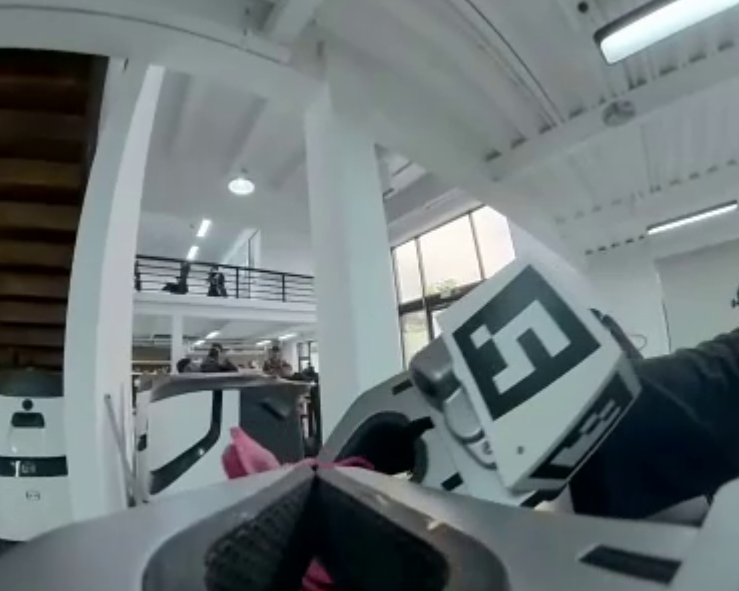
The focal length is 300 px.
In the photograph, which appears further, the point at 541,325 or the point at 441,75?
the point at 441,75

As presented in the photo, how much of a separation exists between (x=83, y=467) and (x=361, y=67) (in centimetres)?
215.8

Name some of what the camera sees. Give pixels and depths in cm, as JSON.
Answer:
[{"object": "cloth", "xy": [253, 457], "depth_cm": 14.9}]

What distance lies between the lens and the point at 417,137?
1.764 meters

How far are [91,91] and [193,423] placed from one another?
65.61 inches

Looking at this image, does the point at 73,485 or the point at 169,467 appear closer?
the point at 73,485

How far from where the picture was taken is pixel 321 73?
1.312m

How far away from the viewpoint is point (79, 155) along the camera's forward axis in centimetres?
111.9

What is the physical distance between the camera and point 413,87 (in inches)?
66.72

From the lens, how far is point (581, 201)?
318.5cm

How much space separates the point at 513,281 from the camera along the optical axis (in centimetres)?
14.0

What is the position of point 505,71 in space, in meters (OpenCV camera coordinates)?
(0.856, -1.332, 1.590)

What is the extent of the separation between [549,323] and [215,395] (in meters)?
1.257

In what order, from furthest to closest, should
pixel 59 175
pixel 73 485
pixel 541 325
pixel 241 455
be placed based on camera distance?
1. pixel 59 175
2. pixel 73 485
3. pixel 241 455
4. pixel 541 325

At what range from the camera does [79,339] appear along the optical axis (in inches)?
24.85

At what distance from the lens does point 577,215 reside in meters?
3.513

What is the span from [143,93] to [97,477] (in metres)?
1.488

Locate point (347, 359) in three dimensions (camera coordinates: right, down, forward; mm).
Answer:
(-74, 225, 1050)
